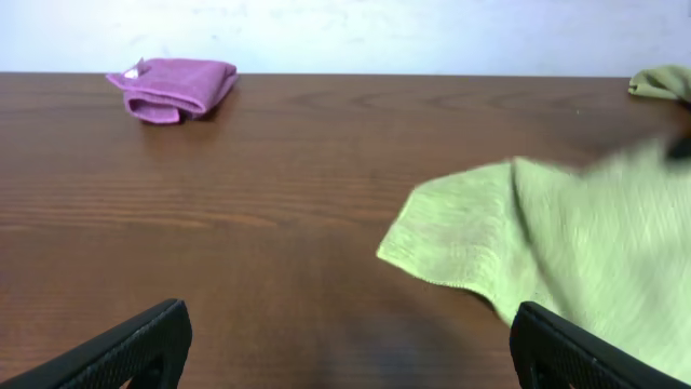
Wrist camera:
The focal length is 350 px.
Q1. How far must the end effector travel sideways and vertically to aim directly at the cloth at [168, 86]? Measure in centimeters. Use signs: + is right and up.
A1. -22.5, 0.2

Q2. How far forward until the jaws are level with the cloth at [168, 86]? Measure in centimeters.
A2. 37.9

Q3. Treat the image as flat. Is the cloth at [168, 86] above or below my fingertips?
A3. above

